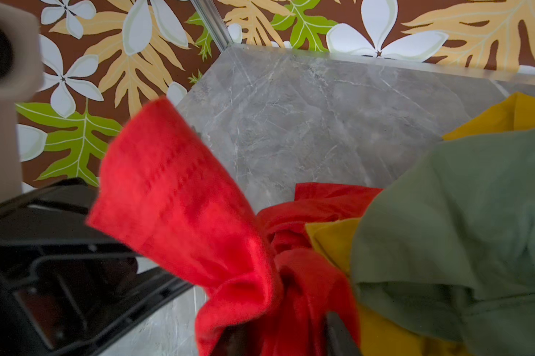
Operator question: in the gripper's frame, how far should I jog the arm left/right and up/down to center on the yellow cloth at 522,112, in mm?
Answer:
Shift 290 millimetres to the right and 32 millimetres up.
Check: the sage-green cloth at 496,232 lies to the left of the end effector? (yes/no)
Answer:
no
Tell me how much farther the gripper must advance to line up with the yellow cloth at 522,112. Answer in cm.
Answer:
Approx. 23 centimetres.
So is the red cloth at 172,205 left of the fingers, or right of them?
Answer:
Left, judging by the image.
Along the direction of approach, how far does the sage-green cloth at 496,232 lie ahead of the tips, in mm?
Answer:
52 millimetres more.
